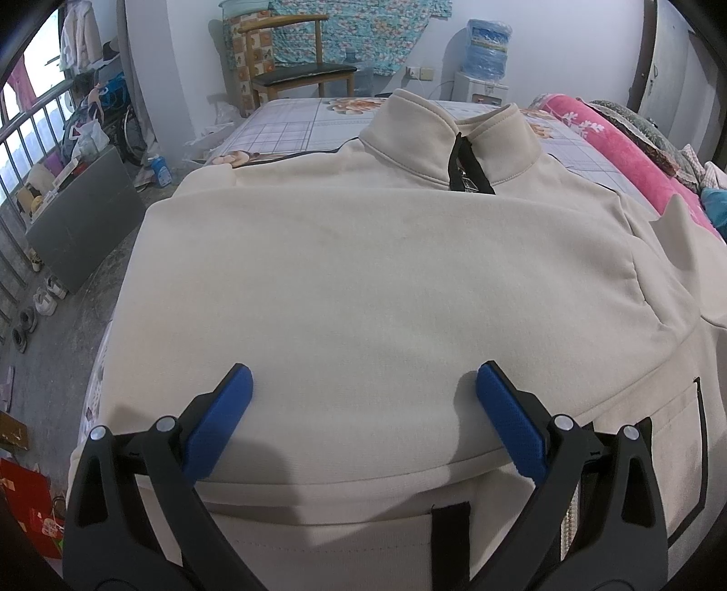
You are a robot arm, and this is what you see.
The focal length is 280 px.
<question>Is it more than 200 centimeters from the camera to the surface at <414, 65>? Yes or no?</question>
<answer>no</answer>
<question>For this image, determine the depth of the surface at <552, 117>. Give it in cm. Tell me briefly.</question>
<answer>Approximately 36.8 centimeters.</answer>
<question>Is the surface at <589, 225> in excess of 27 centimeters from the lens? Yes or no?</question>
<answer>no</answer>
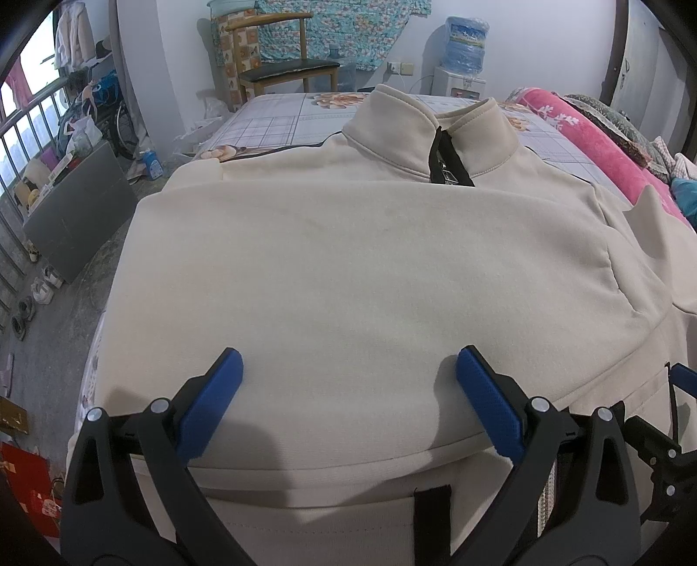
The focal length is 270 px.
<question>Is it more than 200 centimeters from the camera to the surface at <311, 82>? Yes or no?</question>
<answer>no</answer>
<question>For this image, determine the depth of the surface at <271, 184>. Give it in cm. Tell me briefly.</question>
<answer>Approximately 16.1 centimeters.</answer>
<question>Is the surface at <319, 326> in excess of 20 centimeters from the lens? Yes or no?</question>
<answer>no</answer>
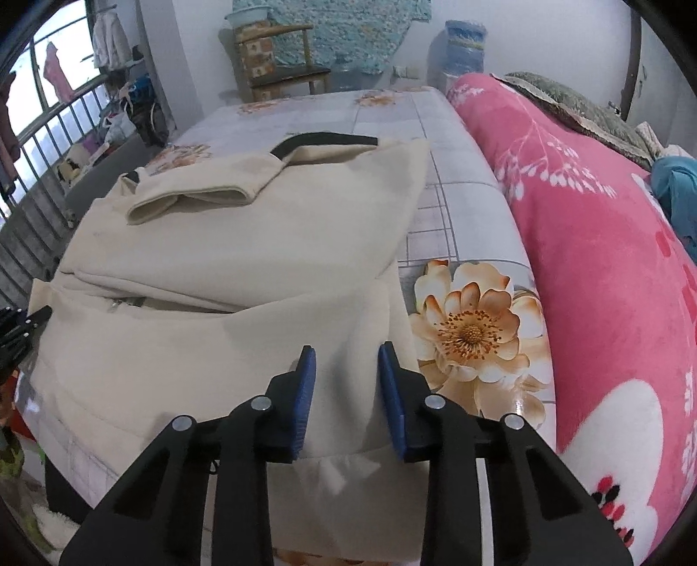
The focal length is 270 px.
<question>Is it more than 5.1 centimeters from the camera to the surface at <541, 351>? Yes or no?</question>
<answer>yes</answer>
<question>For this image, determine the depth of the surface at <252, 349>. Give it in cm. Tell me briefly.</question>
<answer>Approximately 14.9 centimeters.</answer>
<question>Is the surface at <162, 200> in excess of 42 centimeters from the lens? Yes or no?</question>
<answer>no</answer>
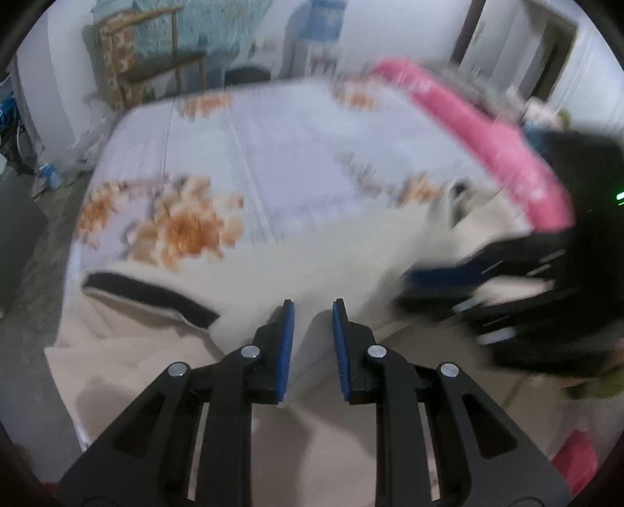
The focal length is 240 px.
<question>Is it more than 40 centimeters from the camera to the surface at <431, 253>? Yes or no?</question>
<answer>no</answer>
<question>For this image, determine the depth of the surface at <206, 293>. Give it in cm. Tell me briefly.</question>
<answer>Approximately 14.3 centimeters.</answer>
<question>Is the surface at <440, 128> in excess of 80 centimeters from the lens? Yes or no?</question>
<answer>no</answer>
